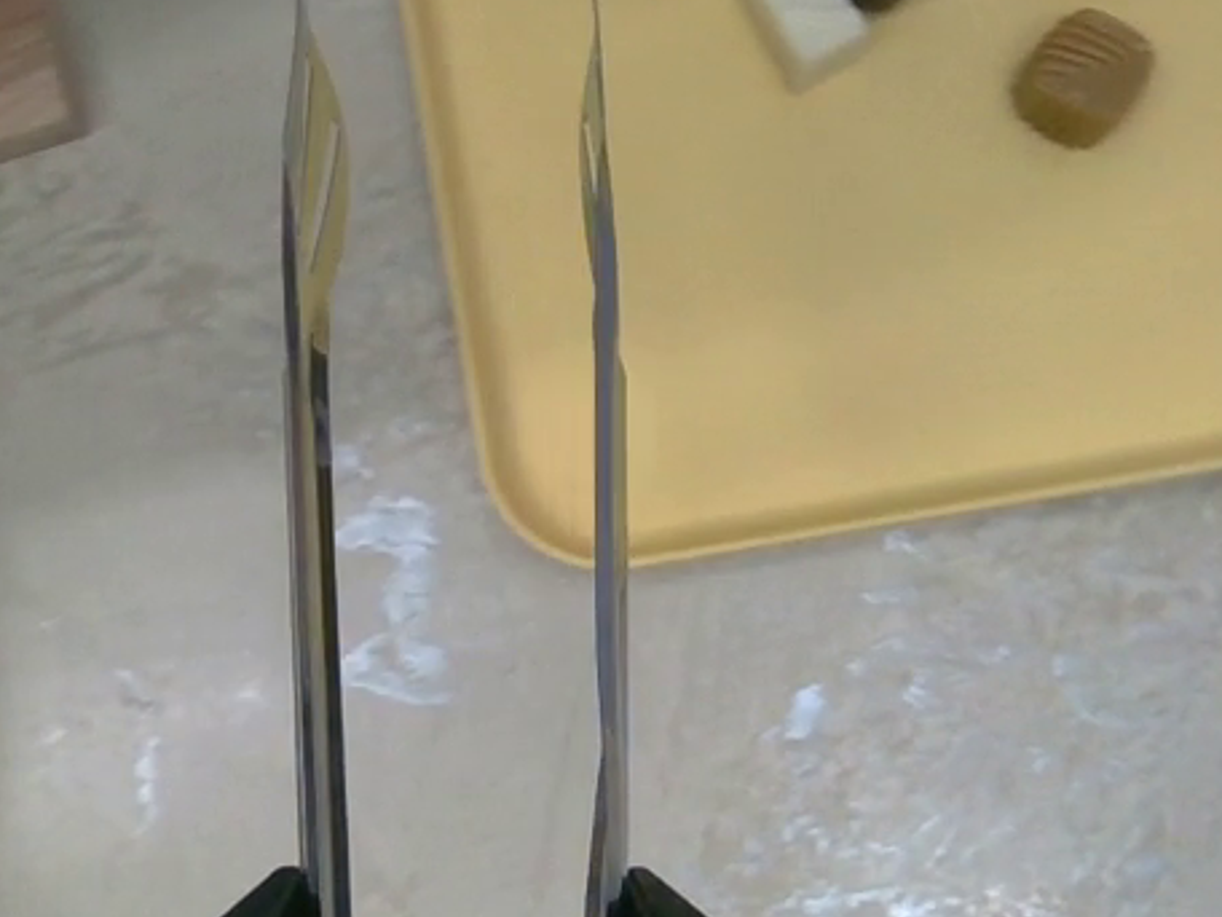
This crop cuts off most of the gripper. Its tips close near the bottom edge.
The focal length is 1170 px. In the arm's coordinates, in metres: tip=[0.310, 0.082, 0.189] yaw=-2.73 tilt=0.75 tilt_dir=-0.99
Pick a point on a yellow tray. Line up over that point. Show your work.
Yellow tray: at (933, 341)
Spot straight below the gripper: (568, 723)
Error right in the image ≈ 0.098 m
Error up in the image ≈ 0.101 m
Image right, in the arm's axes = (cos(yaw), sin(yaw)) = (cos(-2.73), sin(-2.73)) = (-0.916, -0.400)
Image up, in the arm's axes = (-sin(yaw), cos(yaw)) = (0.400, -0.916)
Move = error right × image right + error up × image up = 0.098 × (-0.916, -0.400) + 0.101 × (0.400, -0.916) = (-0.049, -0.132) m
Goal = tip + move = (0.310, 0.082) + (-0.049, -0.132) = (0.261, -0.050) m
Length of the move = √((-0.049)² + (-0.132)²) = 0.141 m
Lined up to begin with (within 0.02 m)? 0.141 ≥ 0.02, so no
